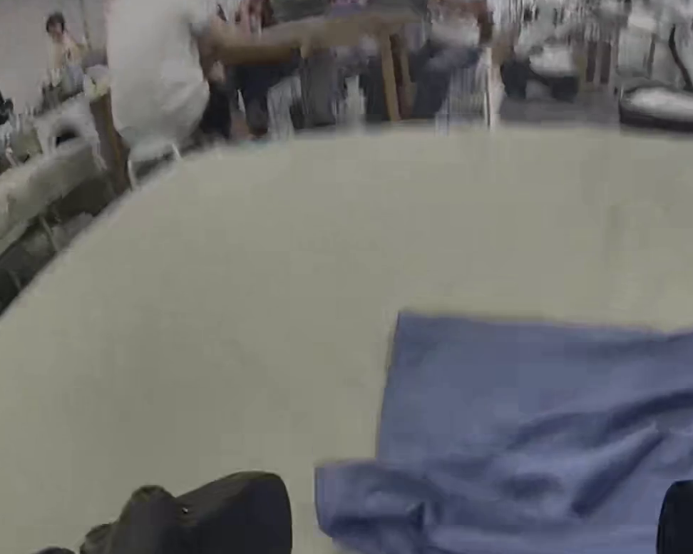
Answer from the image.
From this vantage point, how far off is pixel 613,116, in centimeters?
Roughly 248.9cm.
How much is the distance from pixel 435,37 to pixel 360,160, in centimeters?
Looks like 159.0cm.
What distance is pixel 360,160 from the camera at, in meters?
About 0.778m from the camera.
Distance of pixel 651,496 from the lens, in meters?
Depth: 0.183m.
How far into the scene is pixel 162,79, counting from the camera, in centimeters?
It's roughly 133.0cm from the lens.
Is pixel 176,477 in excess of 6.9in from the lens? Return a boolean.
True
